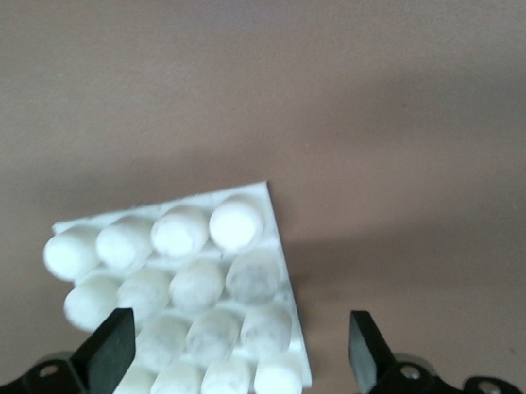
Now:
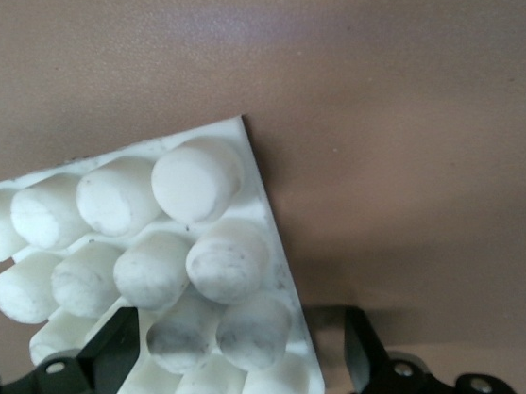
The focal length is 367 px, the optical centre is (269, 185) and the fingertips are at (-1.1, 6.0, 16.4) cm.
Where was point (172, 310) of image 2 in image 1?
[209, 314]
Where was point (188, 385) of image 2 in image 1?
[214, 374]
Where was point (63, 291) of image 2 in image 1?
[128, 302]
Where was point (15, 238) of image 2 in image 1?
[94, 261]
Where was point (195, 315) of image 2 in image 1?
[225, 317]
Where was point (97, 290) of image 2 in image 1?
[154, 300]
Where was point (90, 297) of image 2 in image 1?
[148, 305]
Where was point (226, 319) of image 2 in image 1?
[249, 319]
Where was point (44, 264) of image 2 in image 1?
[107, 282]
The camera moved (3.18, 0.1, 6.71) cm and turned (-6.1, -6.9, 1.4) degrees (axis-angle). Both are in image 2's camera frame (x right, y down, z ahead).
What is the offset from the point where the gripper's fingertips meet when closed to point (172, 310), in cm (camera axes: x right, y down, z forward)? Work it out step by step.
In image 1: (209, 314)
Lens distortion: small
With the camera's turn undone = (209, 314) rotated by (6.1, 6.9, -1.4) degrees = (257, 271)
Disparity in x = 257 - 172 = 85 px
Pixels from centre = 257 - 269 = -12 px
Depth = (focal length × move right - pixels from centre × move ahead) / disparity = (367 × 3.18 - (-12) × 6.71) / 85 = (1167.06 - (-80.52)) / 85 = 1247.58 / 85 = 14.7 cm
Right of the camera = (x - centre x) × depth / focal length = (172 - 269) × 14.7 / 367 = -3.9 cm
Down from the camera = (y - centre y) × depth / focal length = (310 - 185) × 14.7 / 367 = 5.0 cm
From the fingertips = (right, down, depth) - fingertips = (-3.9, 5.0, 14.7) - (-1.1, 6.0, 16.4) = (-2.8, -1.0, -1.7) cm
Is that point where the fingertips would close? maybe
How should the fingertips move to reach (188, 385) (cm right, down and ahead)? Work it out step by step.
In image 1: (214, 374)
Lens distortion: small
With the camera's turn undone = (214, 374) rotated by (6.1, 6.9, -1.4) degrees = (264, 326)
Disparity in x = 264 - 188 = 76 px
Pixels from centre = 264 - 269 = -5 px
Depth = (focal length × move right - pixels from centre × move ahead) / disparity = (367 × 3.18 - (-5) × 6.71) / 76 = (1167.06 - (-33.55)) / 76 = 1200.61 / 76 = 15.8 cm
Right of the camera = (x - centre x) × depth / focal length = (188 - 269) × 15.8 / 367 = -3.5 cm
Down from the camera = (y - centre y) × depth / focal length = (385 - 185) × 15.8 / 367 = 8.6 cm
From the fingertips = (right, down, depth) - fingertips = (-3.5, 8.6, 15.8) - (-1.1, 6.0, 16.4) = (-2.4, 2.6, -0.6) cm
Is that point where the fingertips would close? no
